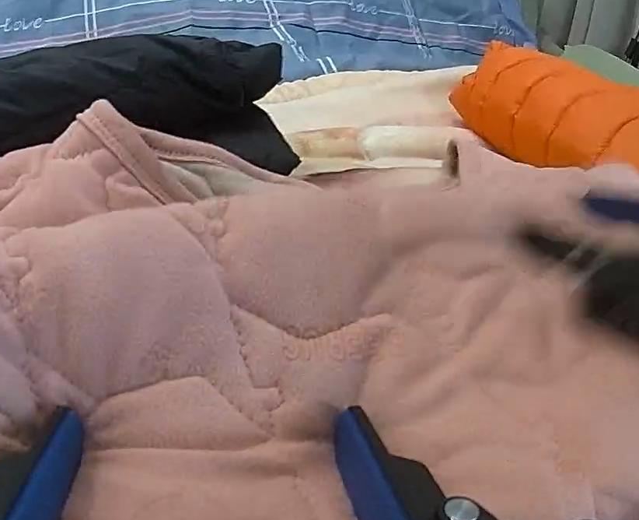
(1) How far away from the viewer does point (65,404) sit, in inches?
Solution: 3.7 in.
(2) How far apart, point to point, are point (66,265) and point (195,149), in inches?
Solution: 3.4 in.
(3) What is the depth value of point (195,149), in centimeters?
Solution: 17.4 cm.
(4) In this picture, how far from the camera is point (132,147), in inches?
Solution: 6.0 in.
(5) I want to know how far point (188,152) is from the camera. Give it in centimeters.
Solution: 17.2 cm.
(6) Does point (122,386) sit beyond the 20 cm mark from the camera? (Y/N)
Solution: N.
